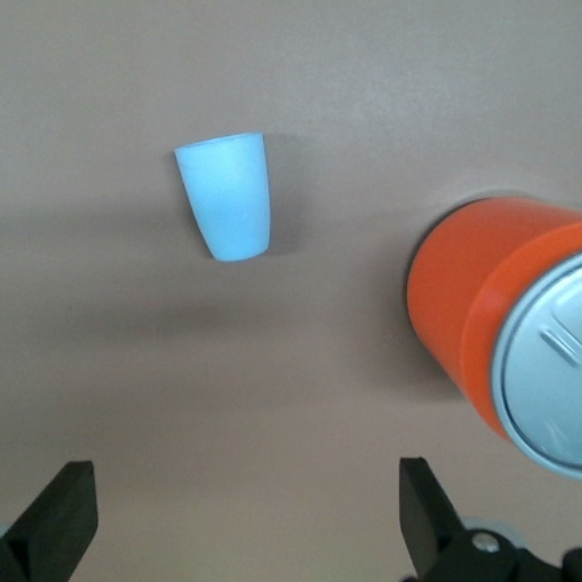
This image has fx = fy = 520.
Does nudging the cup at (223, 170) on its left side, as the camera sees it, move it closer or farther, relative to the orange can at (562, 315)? Closer
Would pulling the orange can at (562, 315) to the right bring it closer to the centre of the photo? No
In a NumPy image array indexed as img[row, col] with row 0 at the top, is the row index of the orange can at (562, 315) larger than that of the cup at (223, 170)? Yes
